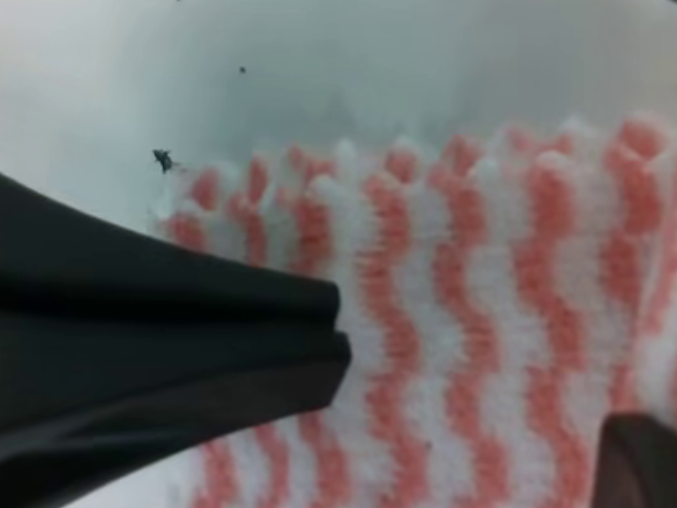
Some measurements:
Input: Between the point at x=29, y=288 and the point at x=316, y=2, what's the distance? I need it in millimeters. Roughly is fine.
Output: 89 millimeters
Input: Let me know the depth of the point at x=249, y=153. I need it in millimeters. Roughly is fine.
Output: 193 millimeters
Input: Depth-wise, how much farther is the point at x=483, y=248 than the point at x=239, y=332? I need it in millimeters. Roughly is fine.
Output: 22 millimeters
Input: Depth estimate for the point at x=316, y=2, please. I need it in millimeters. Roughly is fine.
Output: 190 millimeters
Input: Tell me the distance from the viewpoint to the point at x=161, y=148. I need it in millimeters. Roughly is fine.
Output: 200 millimeters
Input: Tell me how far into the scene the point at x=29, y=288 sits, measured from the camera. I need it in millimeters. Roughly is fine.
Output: 125 millimeters
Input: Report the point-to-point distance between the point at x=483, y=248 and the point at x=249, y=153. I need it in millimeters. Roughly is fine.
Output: 53 millimeters
